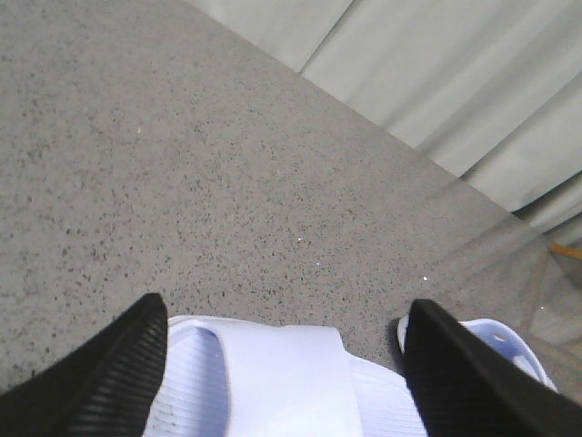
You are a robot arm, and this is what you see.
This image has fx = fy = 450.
For the arm to point straight at the slipper at column 241, row 378, its up/down shift in the gripper's own frame is 9 centimetres down.
The distance from the camera to the slipper at column 241, row 378 is 23 centimetres.
Relative to my fingers, the slipper at column 241, row 378 is on my left.
